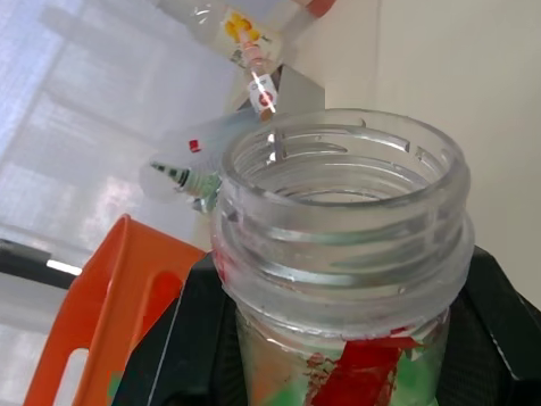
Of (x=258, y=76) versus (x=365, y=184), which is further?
(x=258, y=76)

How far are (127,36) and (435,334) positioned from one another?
93.1 cm

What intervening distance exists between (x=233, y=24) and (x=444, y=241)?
527mm

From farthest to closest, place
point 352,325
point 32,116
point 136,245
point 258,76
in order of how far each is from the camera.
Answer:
point 32,116 → point 258,76 → point 136,245 → point 352,325

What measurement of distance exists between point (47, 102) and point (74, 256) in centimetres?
26.9

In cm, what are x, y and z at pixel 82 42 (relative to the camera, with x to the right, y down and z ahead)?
(-34.6, -29.5, 82.7)

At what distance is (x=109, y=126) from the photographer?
800 mm

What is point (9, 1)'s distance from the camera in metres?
0.782

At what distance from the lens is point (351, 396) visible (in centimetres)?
6.3

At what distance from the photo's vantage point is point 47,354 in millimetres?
442

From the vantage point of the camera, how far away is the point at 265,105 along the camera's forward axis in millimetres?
424

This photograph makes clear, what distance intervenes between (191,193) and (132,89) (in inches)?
22.29

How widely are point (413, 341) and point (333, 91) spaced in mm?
404

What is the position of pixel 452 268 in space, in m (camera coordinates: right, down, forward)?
(0.026, 0.009, 0.062)

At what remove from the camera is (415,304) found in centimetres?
6.0

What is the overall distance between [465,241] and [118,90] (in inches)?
33.61

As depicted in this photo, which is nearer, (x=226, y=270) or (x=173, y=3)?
(x=226, y=270)

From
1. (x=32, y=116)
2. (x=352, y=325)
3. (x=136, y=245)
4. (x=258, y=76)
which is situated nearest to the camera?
(x=352, y=325)

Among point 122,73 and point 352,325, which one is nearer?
point 352,325

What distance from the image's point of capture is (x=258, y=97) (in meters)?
0.428

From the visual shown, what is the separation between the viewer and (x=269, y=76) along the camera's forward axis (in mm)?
429

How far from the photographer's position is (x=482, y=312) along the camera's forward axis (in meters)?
0.063

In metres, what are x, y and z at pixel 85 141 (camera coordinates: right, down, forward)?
(-0.316, -0.105, 0.772)
